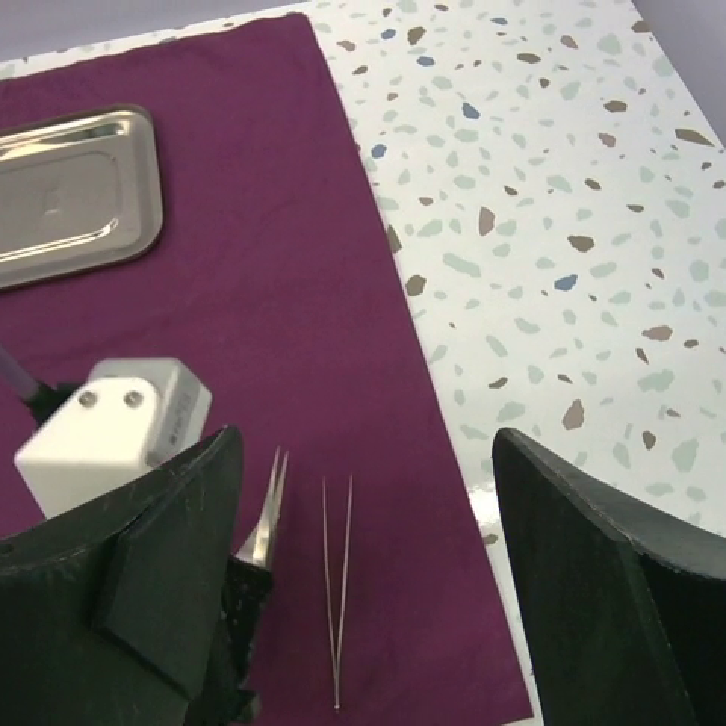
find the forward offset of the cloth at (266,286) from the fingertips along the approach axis That'd be 24.8 centimeters.
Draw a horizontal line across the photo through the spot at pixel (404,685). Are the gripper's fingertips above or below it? In the photo, the gripper's fingertips are above the spot at pixel (404,685).
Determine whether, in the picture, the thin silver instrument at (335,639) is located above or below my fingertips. In the picture, the thin silver instrument at (335,639) is below the fingertips.
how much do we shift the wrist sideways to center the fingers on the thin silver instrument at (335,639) From here, 2.0 centimeters left.
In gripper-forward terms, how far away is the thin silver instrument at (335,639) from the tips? Roughly 1.8 centimeters ahead of the tips.
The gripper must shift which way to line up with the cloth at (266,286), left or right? Left, judging by the image.
